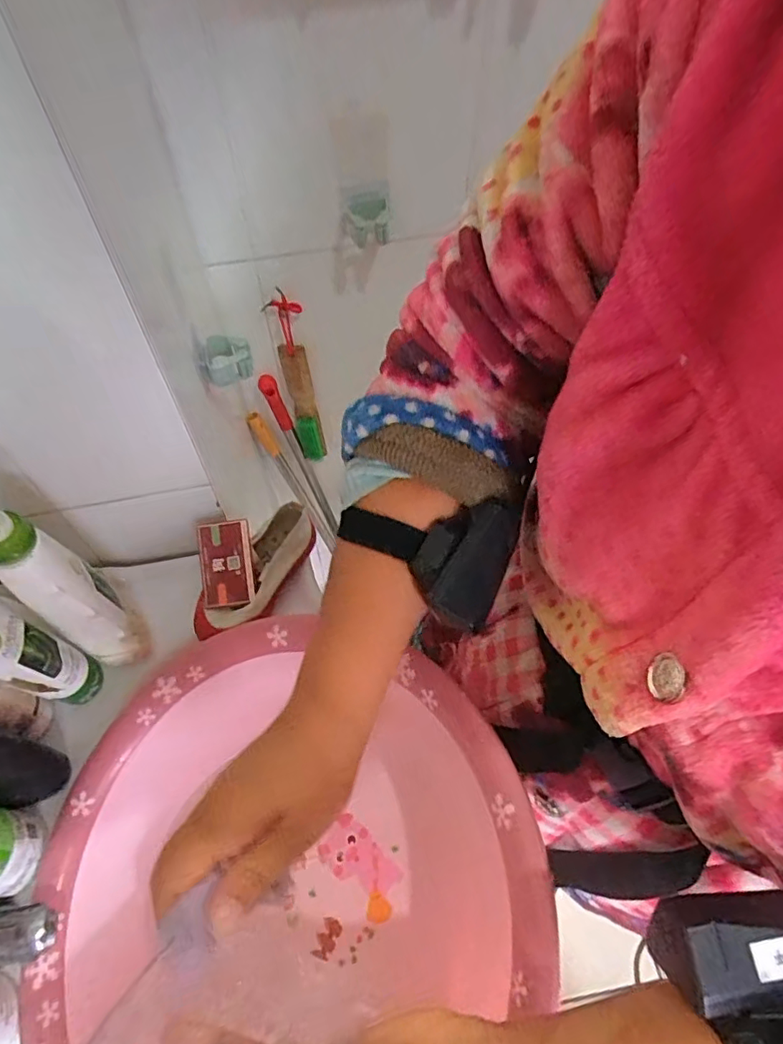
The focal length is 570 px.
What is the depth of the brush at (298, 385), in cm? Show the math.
Opposite edges: (276, 287), (323, 458)
Real size across the line of sight ≈ 26.0 cm
Size in pixels = sqrt((323 - 276)^2 + (458 - 287)^2) = 177 px
Depth = focal length * real size / size in pixels = 570 * 26.0 / 177 = 83.7 cm
